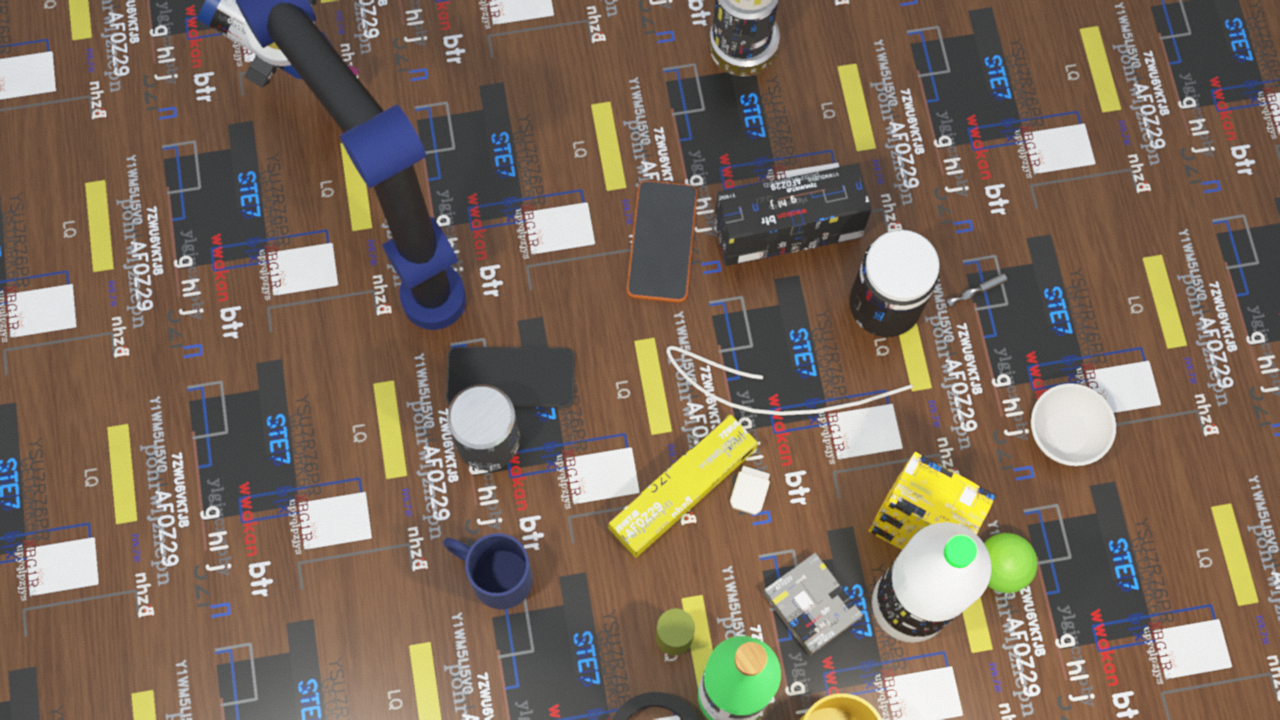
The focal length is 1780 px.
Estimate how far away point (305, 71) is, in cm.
176.6
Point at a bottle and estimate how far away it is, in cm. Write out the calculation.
Pixel: (931, 582)
Edge pixels: (900, 553), (960, 613)
Span in pixels = √((960 - 900)² + (613 - 553)²) = 85 px
Real span ≈ 8.4 cm
Distance = focal length × real span / span in pixels = 1780 × 8.4 / 85 = 175.9 cm
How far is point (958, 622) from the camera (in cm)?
200.3
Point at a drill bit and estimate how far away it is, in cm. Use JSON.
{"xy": [980, 289], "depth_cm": 211.1}
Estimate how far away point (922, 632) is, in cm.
192.4
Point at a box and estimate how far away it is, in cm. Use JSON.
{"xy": [929, 502], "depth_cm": 188.0}
